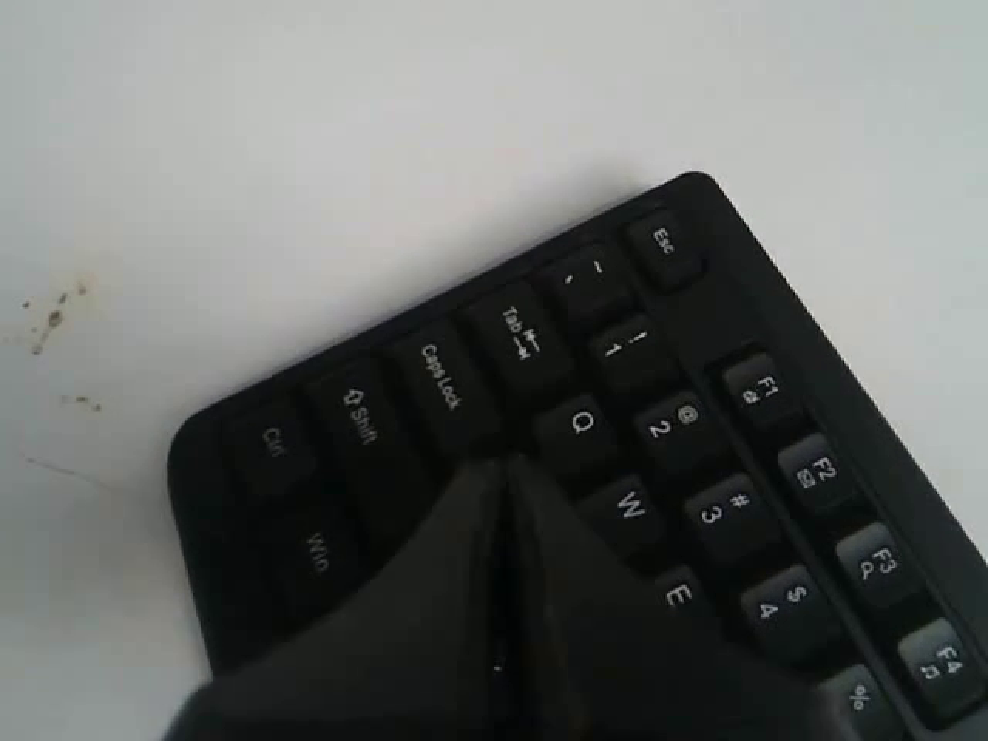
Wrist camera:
Aligning the fingers with the keyboard at (639,354), as seen in the wrist camera, takes a vertical move of 1.5 centimeters up.
The off-center distance of the keyboard at (639,354) from the gripper centerline is 3.0 centimeters to the right.
The forward offset of the keyboard at (639,354) from the gripper's fingertips along the gripper's pointing direction is 4.7 centimeters.
